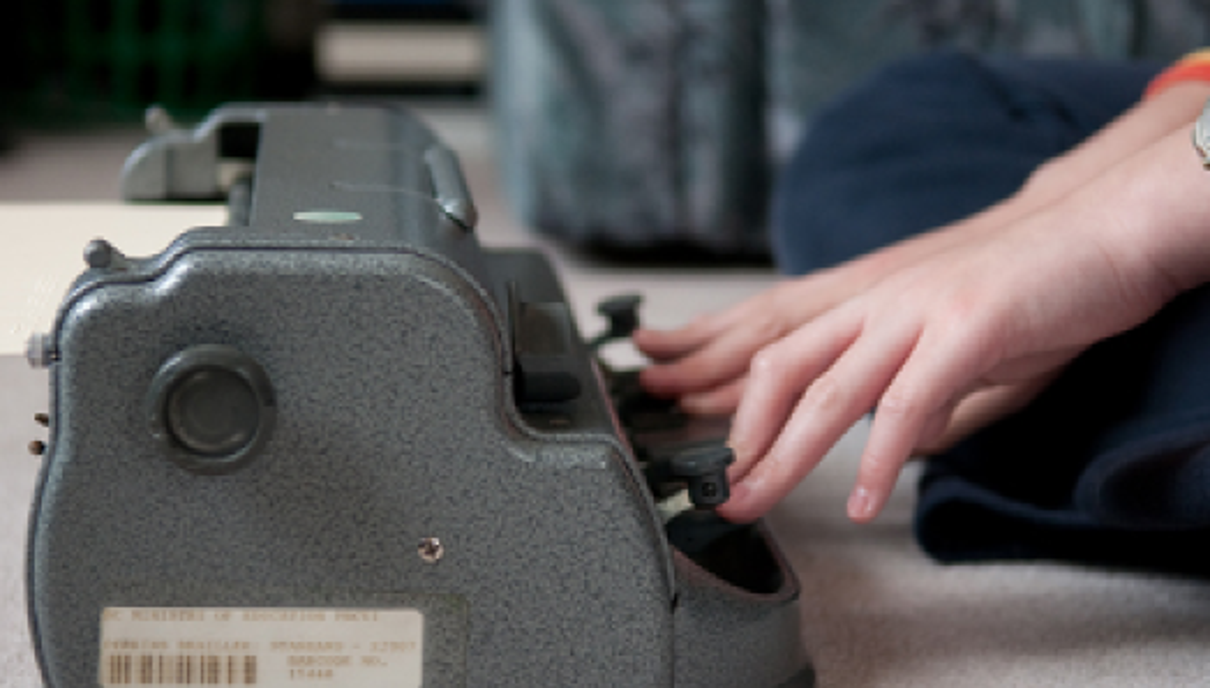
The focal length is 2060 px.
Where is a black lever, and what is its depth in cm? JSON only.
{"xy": [698, 474], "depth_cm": 80.1}
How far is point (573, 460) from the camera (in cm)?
75.9
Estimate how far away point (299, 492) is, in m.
0.748
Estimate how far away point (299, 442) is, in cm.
74.2
